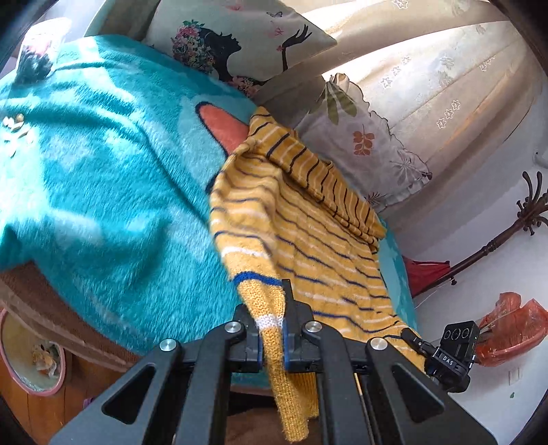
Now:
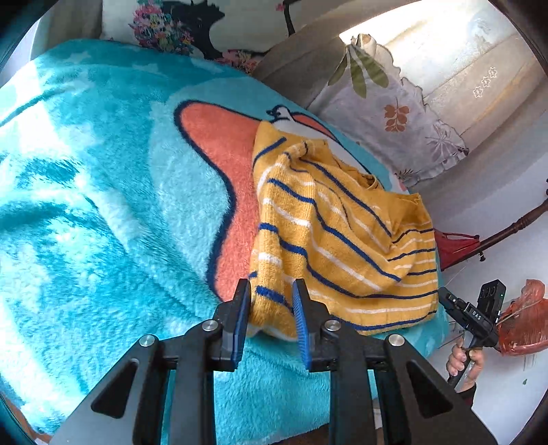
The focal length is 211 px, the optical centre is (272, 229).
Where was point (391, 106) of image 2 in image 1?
[359, 132]
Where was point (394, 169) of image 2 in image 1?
[363, 193]
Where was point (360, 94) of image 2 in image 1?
[333, 122]
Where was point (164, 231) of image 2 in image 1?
[183, 160]
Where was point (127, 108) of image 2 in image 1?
[166, 94]
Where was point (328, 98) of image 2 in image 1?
[308, 125]
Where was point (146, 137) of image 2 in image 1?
[177, 113]
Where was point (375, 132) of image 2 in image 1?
[345, 155]
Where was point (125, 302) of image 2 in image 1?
[144, 184]
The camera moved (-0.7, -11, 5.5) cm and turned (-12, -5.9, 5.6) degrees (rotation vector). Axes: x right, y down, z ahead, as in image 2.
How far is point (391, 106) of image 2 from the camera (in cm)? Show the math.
Same point in image 1: (359, 132)
Lens distortion: too large to triangulate
Depth ~ 33.0 cm
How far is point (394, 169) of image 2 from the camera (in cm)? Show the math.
Same point in image 1: (363, 193)
Lens distortion: too large to triangulate
Depth ~ 50.5 cm
